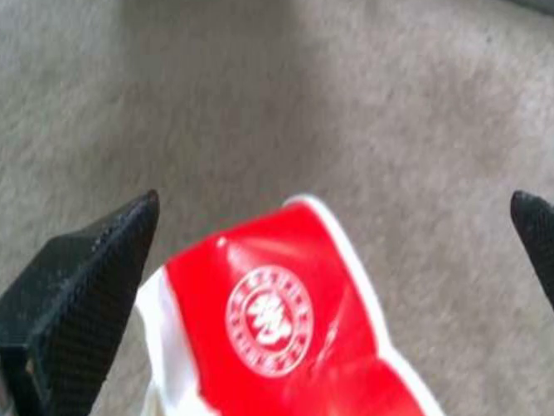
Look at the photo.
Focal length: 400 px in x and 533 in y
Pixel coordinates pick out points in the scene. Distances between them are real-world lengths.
Point (439,110) lies at a distance from point (414,164) of about 6 cm.
The camera is separated from point (430,315) by 26 cm.
The distance from the camera to point (472,246) comes out to 29 cm.
